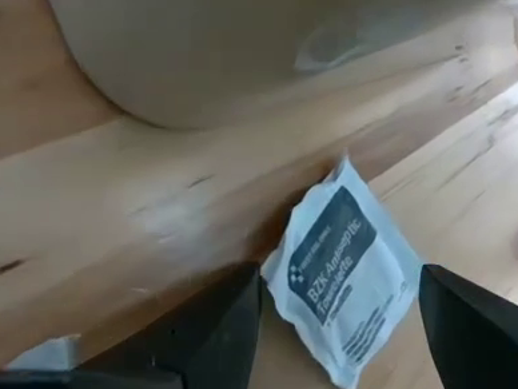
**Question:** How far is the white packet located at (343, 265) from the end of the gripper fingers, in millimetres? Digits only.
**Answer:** 5

